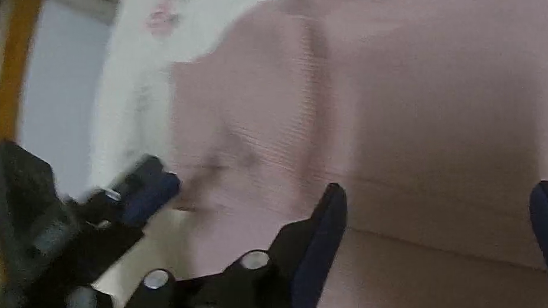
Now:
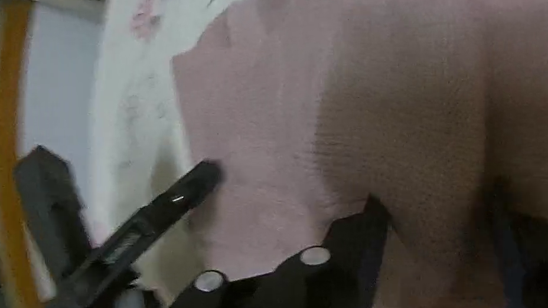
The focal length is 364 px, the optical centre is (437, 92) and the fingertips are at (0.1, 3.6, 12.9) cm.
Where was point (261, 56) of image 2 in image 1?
[275, 54]
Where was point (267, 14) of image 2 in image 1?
[289, 14]
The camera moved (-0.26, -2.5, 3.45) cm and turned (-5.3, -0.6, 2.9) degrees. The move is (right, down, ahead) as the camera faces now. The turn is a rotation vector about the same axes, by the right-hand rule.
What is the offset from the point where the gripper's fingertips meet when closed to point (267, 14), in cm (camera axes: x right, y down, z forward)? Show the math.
Match in image 1: (289, 14)
Lens distortion: large, but it has little effect on this depth
Without the rotation = (289, 14) rotated by (5.3, 0.6, -2.9) degrees = (285, -14)
Shift in y = -14 - 14 = -28 px
Pixels from centre = -14 - 92 = -106 px
Depth = (focal length · move down - pixels from centre · move ahead) / shift = (364 · (-2.5) - (-106) · 3.45) / (-28) = (-910 - (-365.7)) / (-28) = -544.3 / (-28) = 19.4 cm
Right of the camera ≈ -10.0 cm
Down from the camera ≈ -4.6 cm
From the fingertips = (right, down, depth) - fingertips = (-10.0, -4.6, 19.4) - (0.1, 3.6, 12.9) = (-10.1, -8.2, 6.5) cm
Between the fingers? no
